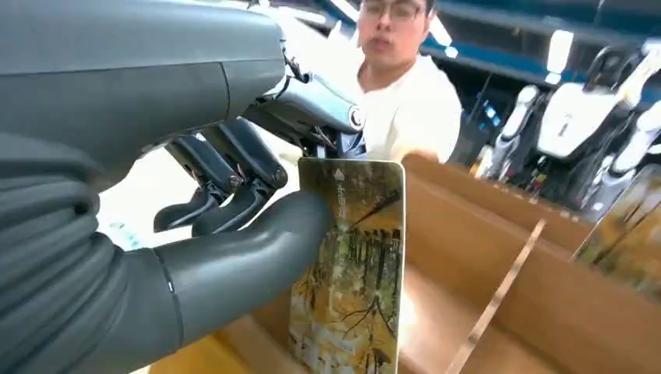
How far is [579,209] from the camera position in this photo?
1769 mm

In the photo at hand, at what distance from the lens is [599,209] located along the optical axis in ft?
5.536

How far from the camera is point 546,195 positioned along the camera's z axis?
72.45 inches

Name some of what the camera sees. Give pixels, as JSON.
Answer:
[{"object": "card", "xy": [348, 268]}]
